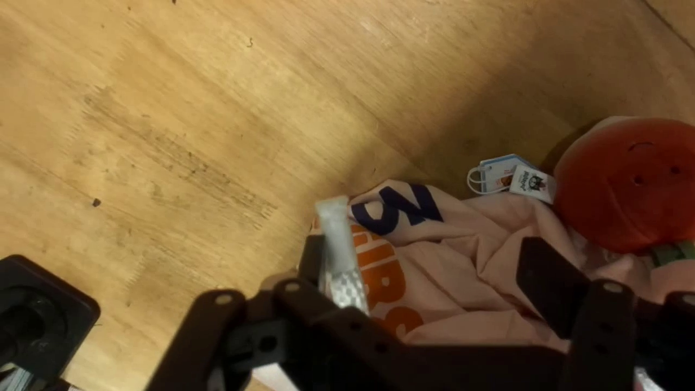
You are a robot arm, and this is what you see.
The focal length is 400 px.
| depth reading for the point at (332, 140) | 25.8 centimeters |
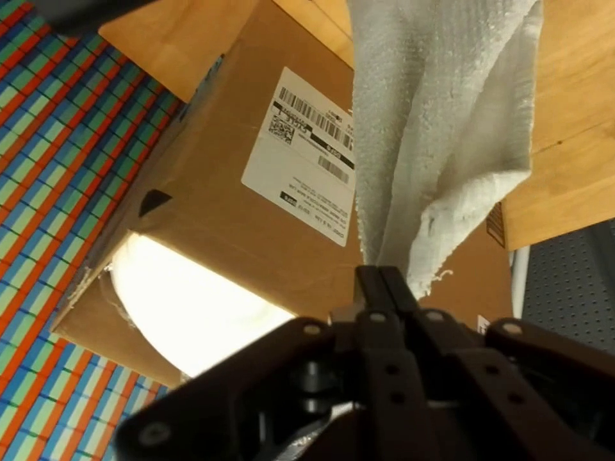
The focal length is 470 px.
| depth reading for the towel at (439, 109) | 17.6 centimeters |
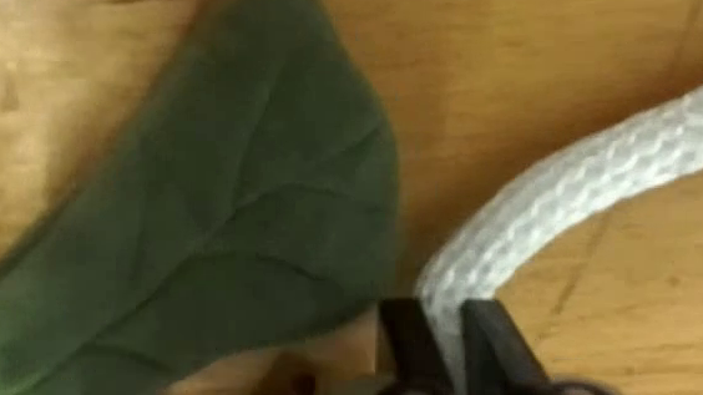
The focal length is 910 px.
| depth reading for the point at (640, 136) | 17.5 centimeters |
